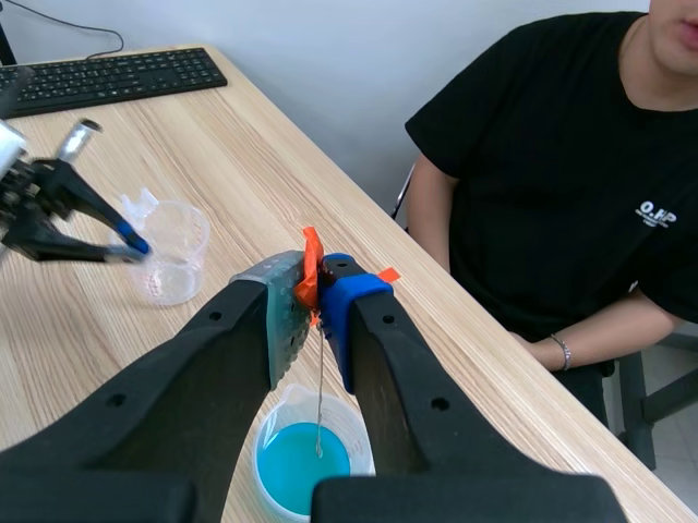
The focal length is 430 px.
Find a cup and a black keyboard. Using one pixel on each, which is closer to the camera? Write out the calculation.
Cup: pixel (176, 228), depth ≈ 48.0 cm
Black keyboard: pixel (61, 86), depth ≈ 66.3 cm
Comparison: 48.0 < 66.3
Closer: cup
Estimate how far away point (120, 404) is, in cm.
6.4
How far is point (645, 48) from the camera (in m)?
0.503
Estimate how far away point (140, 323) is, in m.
0.455
